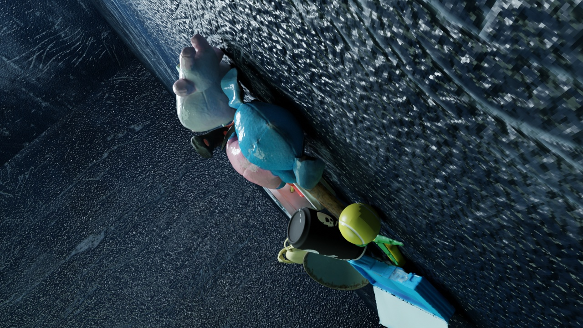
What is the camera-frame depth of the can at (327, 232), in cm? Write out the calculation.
Edge pixels: (287, 228), (365, 248)
True size across the view ≈ 15.6 cm
Apparent size = √((365 - 287)² + (248 - 228)²) = 81 px
Focal length ≈ 420 px
Distance = focal length × true size / apparent size = 420 × 15.6 / 81 = 80.9 cm
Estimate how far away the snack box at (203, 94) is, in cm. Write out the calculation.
Edge pixels: (201, 60), (201, 132)
True size across the view ≈ 18.9 cm
Apparent size = 132 - 60 = 72 px
Distance = focal length × true size / apparent size = 420 × 18.9 / 72 = 110.2 cm
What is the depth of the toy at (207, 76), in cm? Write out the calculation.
Edge pixels: (197, 34), (207, 130)
True size across the view ≈ 16.4 cm
Apparent size = √((207 - 197)² + (130 - 34)²) = 97 px
Distance = focal length × true size / apparent size = 420 × 16.4 / 97 = 71.0 cm
